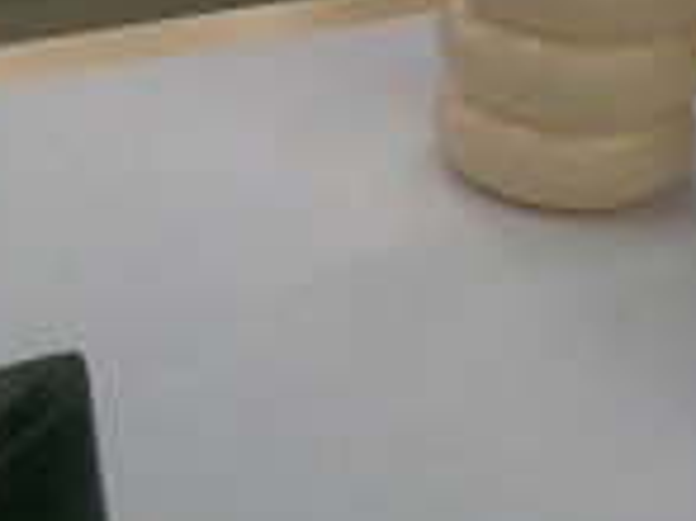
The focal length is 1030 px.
Now determine: point (x=239, y=144) or point (x=679, y=352), which is farther from the camera? Answer: Point (x=239, y=144)
How far is point (x=366, y=329) from me, looking through this camera? Roughly is fine. Write numbers in words. Answer: Twelve inches
In this picture, how far from the camera is point (x=608, y=338)? Roughly is fine. Write numbers in words. Answer: Twelve inches
For this photo, is point (x=329, y=447) or point (x=26, y=267) closer to the camera? Answer: Point (x=329, y=447)
How far away does point (x=210, y=376) sit from the point where this was shot? Roughly is fine. Write numbers in words. Answer: Eleven inches
